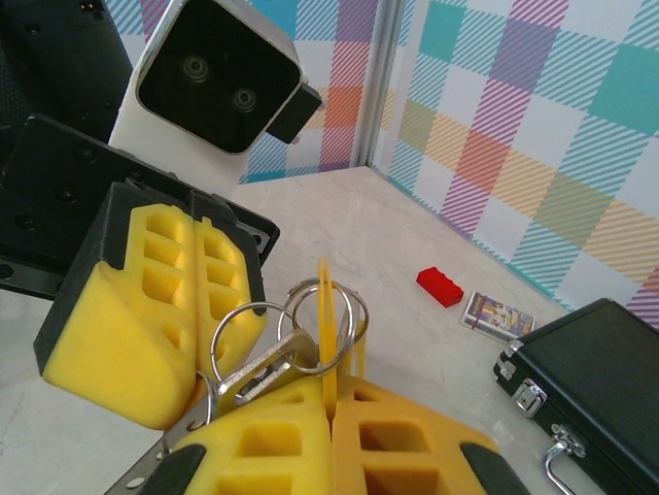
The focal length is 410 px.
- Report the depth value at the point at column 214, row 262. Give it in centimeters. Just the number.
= 12.4
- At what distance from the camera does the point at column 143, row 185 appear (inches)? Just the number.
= 5.4
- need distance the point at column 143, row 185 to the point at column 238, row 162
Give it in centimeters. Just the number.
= 3.8
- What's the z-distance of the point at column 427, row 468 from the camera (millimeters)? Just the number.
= 58
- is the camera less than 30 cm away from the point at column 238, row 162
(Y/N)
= Y
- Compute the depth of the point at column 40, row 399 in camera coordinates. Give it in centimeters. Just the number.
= 39.1
